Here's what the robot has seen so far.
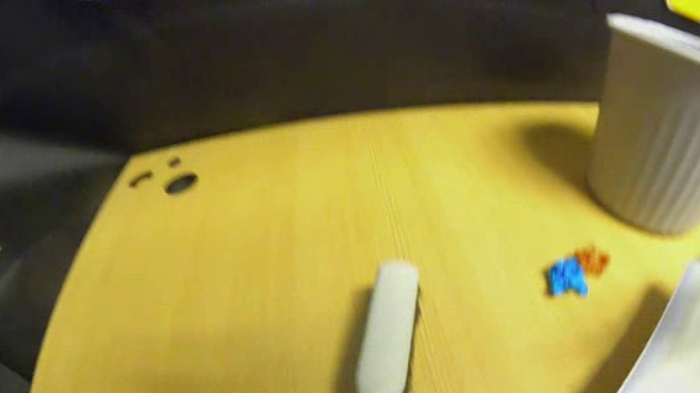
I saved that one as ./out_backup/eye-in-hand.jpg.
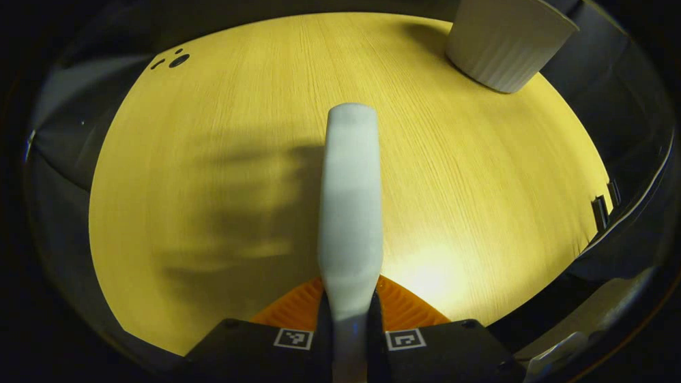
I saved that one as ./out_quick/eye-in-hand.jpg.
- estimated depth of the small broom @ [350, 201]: 10.9 cm
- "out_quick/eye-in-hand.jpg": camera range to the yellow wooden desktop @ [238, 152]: 22.6 cm
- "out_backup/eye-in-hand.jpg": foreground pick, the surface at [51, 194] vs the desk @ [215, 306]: the desk @ [215, 306]
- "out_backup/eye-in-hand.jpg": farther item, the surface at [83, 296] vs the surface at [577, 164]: the surface at [577, 164]
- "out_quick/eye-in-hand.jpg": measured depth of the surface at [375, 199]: 11.2 cm
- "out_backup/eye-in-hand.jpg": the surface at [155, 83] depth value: 48.2 cm
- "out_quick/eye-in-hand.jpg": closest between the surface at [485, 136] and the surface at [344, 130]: the surface at [344, 130]
